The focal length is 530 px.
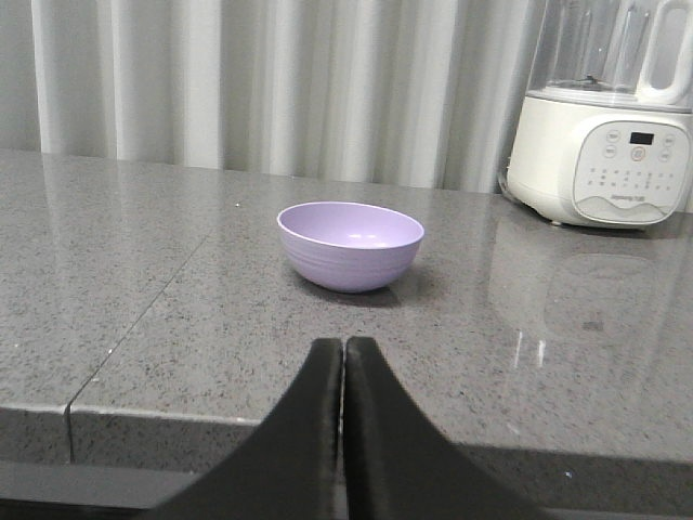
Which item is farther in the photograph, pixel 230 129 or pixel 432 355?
pixel 230 129

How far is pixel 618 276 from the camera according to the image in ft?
1.916

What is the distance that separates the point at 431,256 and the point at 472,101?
43.2 centimetres

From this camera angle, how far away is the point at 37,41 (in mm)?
851

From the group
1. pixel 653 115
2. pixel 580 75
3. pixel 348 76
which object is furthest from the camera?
pixel 348 76

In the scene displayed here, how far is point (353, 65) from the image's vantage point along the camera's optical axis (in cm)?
86.2

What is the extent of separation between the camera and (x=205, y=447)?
1.022ft

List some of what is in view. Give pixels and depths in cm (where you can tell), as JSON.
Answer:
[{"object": "white appliance", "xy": [606, 142], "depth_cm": 68.0}, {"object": "bowl", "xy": [350, 243]}]

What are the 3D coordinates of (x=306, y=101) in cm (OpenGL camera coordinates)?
(-6.4, 23.7, -89.4)

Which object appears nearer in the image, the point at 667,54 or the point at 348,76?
the point at 667,54

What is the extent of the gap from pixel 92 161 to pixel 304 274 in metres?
0.575

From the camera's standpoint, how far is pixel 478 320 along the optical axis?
0.456m

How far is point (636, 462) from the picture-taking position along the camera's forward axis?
313 millimetres

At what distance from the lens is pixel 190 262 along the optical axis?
0.520 meters

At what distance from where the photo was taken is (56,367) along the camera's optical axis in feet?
1.127

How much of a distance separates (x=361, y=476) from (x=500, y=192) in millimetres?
907

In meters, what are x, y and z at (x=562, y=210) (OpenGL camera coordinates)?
(0.292, 0.045, -0.730)

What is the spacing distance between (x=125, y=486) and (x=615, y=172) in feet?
2.110
